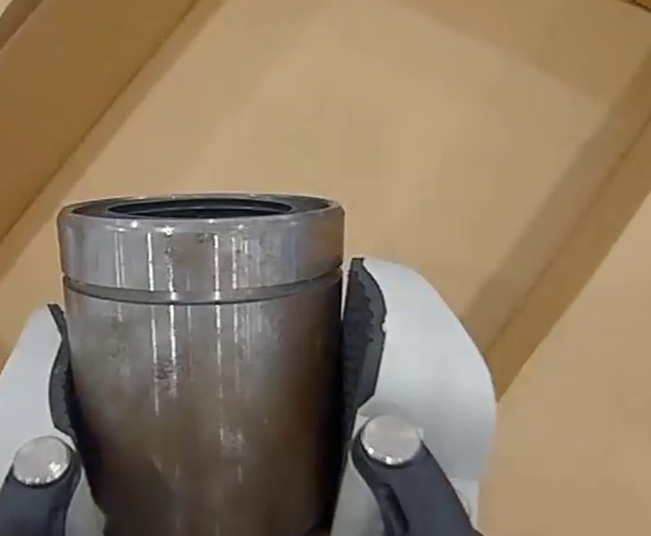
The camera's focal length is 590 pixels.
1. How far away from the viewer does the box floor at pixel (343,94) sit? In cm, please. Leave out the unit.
27
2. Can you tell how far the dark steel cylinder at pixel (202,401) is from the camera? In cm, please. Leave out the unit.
9
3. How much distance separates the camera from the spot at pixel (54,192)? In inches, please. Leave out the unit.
10
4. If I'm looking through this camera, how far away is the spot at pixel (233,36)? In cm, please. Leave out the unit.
28
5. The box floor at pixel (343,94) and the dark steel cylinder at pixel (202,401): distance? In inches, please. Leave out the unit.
8
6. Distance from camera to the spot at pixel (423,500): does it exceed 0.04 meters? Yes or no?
Yes.
